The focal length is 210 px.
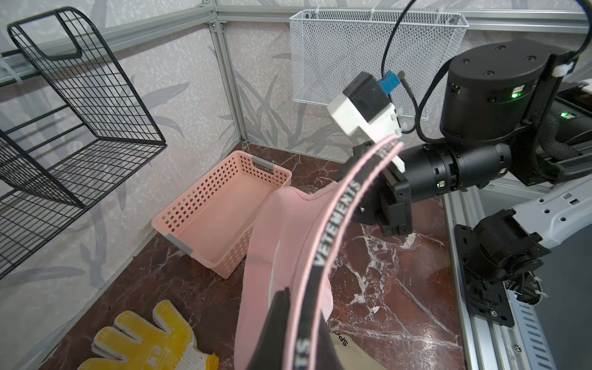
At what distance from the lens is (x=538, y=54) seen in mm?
153

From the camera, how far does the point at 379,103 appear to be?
18.4 centimetres

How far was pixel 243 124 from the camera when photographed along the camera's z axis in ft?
2.752

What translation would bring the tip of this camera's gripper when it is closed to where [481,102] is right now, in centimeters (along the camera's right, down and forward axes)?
(14.6, -11.0, 6.8)

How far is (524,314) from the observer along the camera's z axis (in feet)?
1.295

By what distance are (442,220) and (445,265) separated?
12.5 cm

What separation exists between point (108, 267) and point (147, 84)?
0.416 meters

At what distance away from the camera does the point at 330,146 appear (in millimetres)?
772

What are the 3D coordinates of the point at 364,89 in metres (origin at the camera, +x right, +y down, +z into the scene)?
(0.059, -0.075, 0.177)

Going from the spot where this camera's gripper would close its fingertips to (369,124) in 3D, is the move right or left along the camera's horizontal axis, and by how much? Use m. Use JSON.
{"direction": "right", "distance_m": 0.068}

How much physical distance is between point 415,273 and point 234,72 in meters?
0.768

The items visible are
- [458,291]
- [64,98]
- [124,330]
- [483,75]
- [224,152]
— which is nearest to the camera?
[483,75]

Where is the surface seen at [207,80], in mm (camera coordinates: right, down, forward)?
(-279, -307, 660)

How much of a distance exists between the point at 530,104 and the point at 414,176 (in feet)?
0.334

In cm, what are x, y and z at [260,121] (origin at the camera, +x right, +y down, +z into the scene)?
(-13.4, -23.0, 81.0)

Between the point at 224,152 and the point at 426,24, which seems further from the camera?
the point at 224,152

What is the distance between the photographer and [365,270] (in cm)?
46.4

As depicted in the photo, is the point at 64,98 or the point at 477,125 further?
the point at 64,98

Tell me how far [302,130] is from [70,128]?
594 mm

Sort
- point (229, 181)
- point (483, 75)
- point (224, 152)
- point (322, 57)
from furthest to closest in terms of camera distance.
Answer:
1. point (224, 152)
2. point (229, 181)
3. point (322, 57)
4. point (483, 75)

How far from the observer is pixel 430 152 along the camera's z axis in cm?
21.8

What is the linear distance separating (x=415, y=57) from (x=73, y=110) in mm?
689

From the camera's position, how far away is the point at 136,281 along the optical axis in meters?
0.466

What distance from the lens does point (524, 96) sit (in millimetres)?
156

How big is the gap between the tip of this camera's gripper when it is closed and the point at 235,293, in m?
0.405

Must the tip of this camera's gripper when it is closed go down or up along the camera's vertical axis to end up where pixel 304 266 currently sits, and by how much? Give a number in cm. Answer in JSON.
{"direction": "up", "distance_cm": 2.8}

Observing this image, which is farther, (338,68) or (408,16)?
(338,68)
